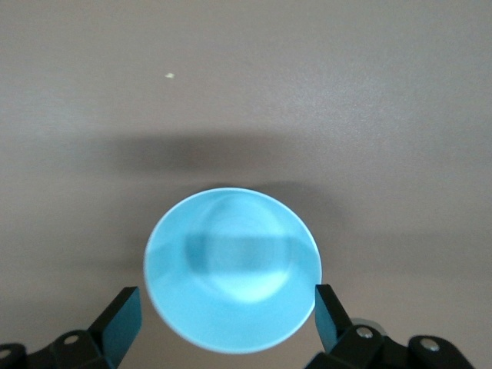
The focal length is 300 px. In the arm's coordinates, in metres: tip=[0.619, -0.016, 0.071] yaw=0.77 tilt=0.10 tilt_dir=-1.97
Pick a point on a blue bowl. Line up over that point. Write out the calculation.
Blue bowl: at (233, 263)
Going straight down, the gripper lands at: (241, 247)
Offset right in the image ≈ -0.007 m
Offset up in the image ≈ -0.013 m
Image right, in the arm's axes = (cos(yaw), sin(yaw)) = (cos(0.77), sin(0.77)) = (0.718, 0.696)
Image up, in the arm's axes = (-sin(yaw), cos(yaw)) = (-0.696, 0.718)
Move = offset right · image right + offset up · image up = -0.007 · (0.718, 0.696) + (-0.013) · (-0.696, 0.718) = (0.004, -0.014) m
Goal = tip + move = (0.619, -0.016) + (0.004, -0.014) = (0.623, -0.030) m
Distance to move = √(0.004² + (-0.014)²) = 0.015 m
Lined up before moving (within 0.02 m)? 0.015 < 0.02, so yes
